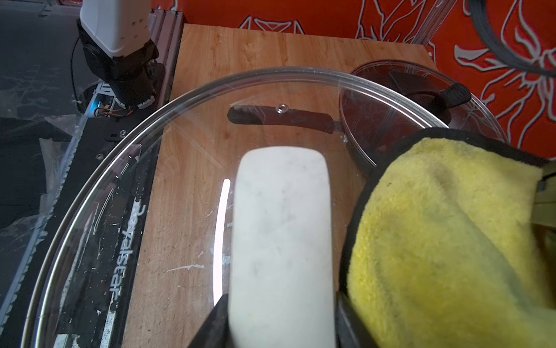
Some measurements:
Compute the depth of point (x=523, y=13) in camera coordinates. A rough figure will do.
Approximately 18 in.
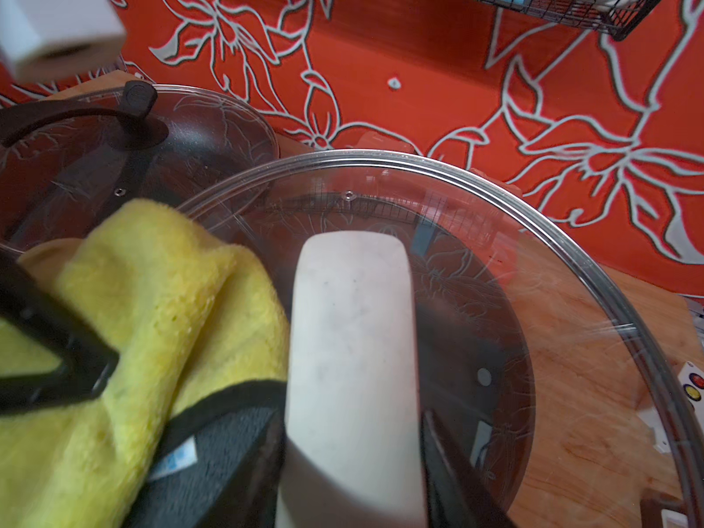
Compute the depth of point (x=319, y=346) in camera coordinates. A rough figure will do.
Approximately 3 in.
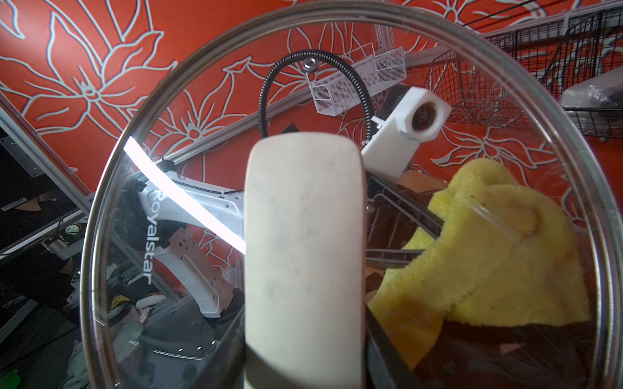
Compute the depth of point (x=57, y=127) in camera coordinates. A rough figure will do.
Approximately 22 in.
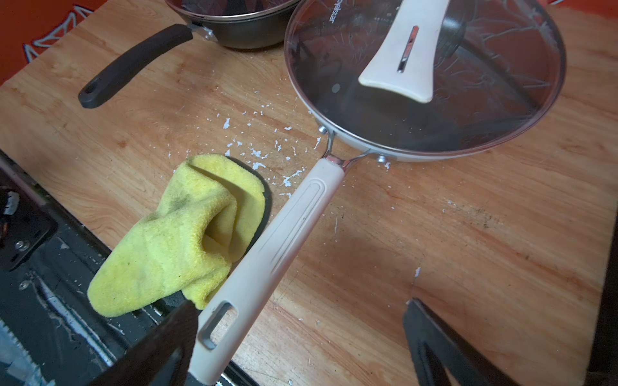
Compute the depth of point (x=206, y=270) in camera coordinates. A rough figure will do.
Approximately 8 in.
